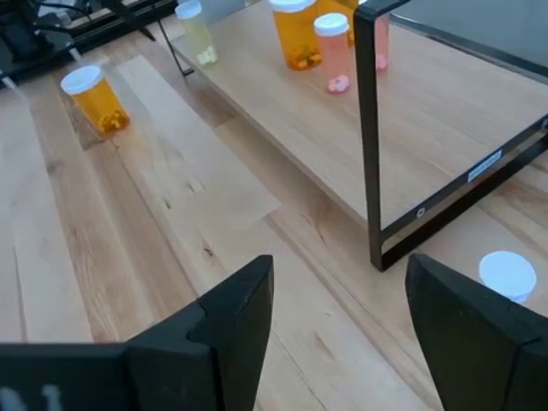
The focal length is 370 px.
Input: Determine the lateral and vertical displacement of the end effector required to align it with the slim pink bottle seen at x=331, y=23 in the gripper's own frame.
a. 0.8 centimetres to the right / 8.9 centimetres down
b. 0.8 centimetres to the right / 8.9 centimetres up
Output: b
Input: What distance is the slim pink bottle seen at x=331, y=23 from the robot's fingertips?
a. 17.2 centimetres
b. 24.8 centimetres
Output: b
